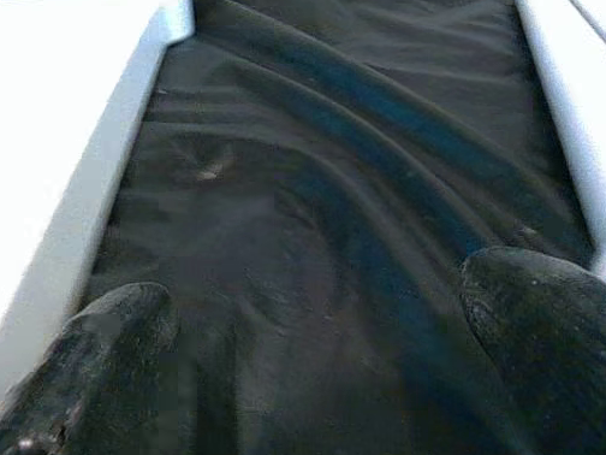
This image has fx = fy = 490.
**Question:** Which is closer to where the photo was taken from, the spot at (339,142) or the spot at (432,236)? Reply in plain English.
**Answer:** The spot at (432,236) sits closer.

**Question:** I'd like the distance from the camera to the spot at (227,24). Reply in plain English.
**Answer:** The spot at (227,24) sits about 0.336m away.

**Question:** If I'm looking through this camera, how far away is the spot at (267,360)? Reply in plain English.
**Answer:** Close to 0.136m.

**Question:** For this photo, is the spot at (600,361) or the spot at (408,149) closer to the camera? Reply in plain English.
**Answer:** The spot at (600,361) is nearer the lens.

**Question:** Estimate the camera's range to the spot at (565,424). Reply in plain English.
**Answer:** About 0.071m.

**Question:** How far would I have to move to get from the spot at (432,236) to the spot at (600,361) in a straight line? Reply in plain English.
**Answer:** That's roughly 0.116m.

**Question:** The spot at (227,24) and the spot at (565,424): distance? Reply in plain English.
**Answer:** Roughly 0.327m.

